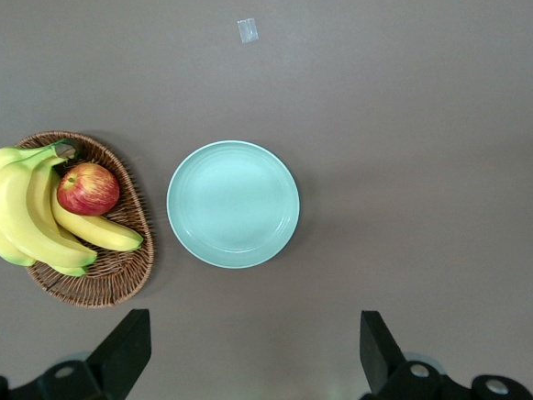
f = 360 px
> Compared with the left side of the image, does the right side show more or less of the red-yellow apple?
less
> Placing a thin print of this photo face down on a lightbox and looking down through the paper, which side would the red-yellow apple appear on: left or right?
right
